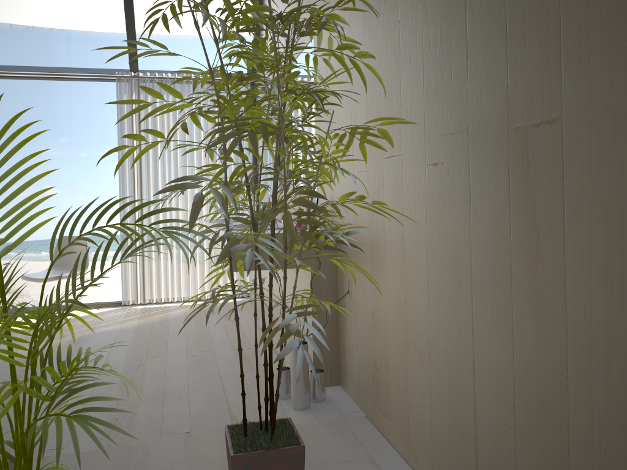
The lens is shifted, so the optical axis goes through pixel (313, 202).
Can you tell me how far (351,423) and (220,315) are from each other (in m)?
2.37

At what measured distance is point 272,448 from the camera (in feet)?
4.80

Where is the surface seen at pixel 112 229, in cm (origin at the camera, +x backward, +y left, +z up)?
(-1459, 541, -74)

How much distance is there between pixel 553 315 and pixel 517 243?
19cm

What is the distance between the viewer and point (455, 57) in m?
1.52

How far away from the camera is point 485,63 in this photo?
1.37 metres

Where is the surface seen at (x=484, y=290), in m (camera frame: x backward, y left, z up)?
(-1.40, -0.44, -0.23)

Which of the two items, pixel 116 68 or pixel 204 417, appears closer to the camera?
pixel 204 417

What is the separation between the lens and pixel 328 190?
282 cm

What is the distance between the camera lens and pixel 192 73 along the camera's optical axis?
163 centimetres

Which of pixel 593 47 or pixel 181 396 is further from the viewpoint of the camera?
pixel 181 396

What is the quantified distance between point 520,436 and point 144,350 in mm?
2690

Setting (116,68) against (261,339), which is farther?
(116,68)

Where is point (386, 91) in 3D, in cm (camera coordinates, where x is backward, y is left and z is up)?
(-201, -27, 41)

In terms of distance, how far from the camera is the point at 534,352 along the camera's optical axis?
1.21 metres

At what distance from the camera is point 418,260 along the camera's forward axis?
5.85 feet

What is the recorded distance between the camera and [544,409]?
3.88ft

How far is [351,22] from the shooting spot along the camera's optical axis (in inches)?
94.2

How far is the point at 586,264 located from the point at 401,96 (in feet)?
3.24

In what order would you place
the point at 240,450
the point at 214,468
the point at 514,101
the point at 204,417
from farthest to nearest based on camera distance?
1. the point at 204,417
2. the point at 214,468
3. the point at 240,450
4. the point at 514,101

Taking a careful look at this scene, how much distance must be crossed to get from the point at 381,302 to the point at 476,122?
0.93 meters

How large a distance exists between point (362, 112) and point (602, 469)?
1.58 meters

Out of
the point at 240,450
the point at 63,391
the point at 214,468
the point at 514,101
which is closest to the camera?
the point at 514,101
